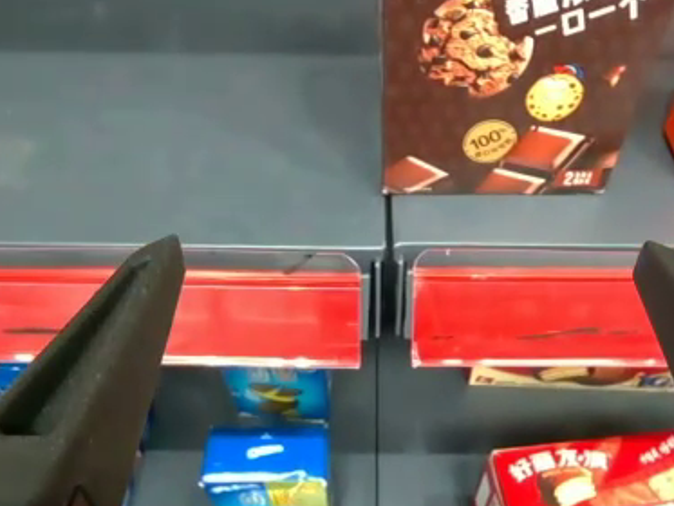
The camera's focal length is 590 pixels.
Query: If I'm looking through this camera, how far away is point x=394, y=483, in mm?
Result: 533 mm
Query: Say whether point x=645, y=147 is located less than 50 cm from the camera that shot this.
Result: yes
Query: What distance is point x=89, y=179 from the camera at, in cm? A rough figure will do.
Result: 25 cm
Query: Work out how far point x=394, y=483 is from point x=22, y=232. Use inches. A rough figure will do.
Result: 16 in
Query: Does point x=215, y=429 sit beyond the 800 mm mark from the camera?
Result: no
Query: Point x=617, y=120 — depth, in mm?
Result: 205 mm
